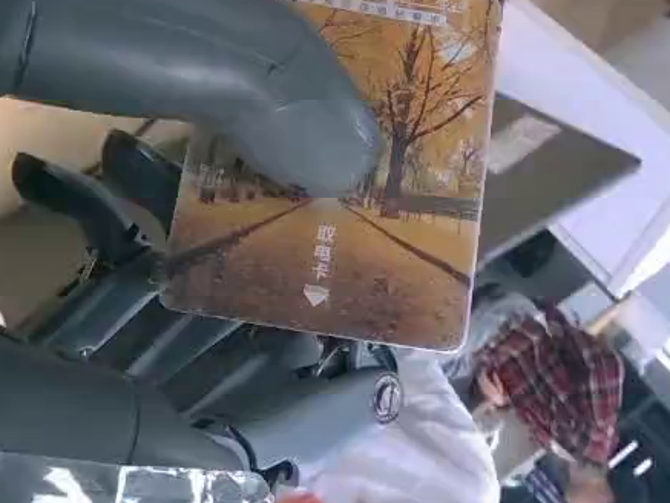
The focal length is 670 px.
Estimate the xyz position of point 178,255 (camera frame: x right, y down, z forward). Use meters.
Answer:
(-0.028, 0.001, 0.121)

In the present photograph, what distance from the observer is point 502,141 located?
0.432 meters

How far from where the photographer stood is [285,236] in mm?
120

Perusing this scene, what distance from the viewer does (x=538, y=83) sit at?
0.619 metres

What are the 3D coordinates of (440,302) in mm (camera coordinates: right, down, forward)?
(19, 9, 121)

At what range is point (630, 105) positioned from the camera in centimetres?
53.9

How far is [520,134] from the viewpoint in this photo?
1.424 feet

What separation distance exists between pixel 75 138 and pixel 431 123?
394mm

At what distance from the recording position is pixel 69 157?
0.469 m

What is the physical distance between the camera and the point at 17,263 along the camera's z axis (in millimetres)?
427

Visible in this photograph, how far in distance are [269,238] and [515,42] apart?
1.859ft

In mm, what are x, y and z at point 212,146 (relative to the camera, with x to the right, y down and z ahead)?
(-22, -19, 122)

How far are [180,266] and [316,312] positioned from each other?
2.6cm

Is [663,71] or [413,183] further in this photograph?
[663,71]

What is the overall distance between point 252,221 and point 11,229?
0.394m

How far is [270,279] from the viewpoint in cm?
12.0

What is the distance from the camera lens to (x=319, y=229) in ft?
0.395

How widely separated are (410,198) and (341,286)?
0.020 meters
